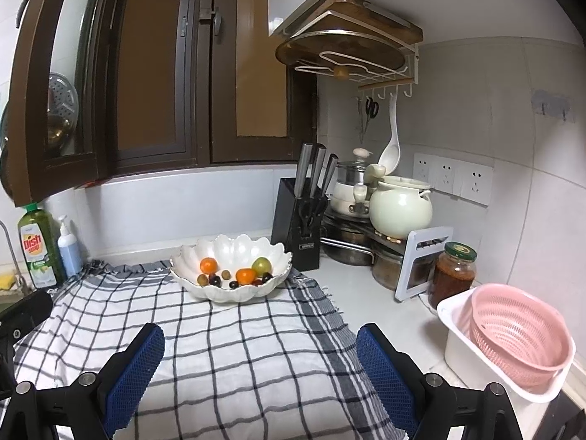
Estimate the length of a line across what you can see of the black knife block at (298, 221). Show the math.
Actual size ≈ 19.8 cm
Opposite edges: (293, 266), (303, 188)
Apparent size = √((303 - 293)² + (266 - 188)²) = 79 px
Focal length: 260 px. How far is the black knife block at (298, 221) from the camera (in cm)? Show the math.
Depth = focal length × actual size / apparent size = 260 × 19.8 / 79 = 65.2 cm
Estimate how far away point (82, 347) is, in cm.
37.5
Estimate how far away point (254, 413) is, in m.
0.292
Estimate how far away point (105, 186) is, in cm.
60.1
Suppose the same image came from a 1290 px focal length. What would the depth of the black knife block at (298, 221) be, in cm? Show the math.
Depth = focal length × actual size / apparent size = 1290 × 19.8 / 79 = 323.3 cm
